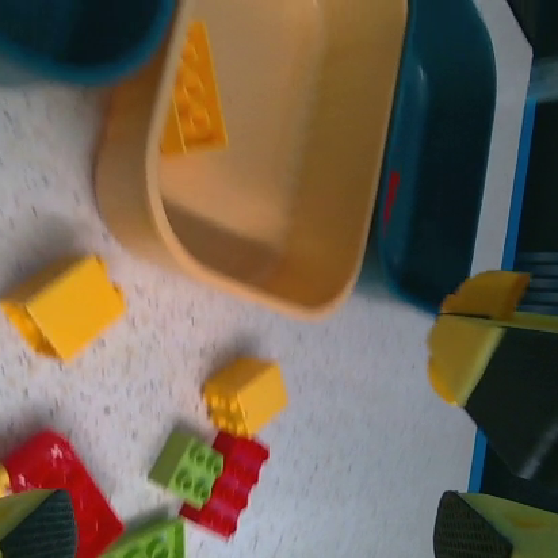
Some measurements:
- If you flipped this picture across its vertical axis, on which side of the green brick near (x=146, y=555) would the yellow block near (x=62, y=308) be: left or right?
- right
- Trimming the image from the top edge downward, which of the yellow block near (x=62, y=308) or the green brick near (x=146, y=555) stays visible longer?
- the green brick
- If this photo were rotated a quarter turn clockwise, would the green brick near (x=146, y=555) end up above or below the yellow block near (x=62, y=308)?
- below
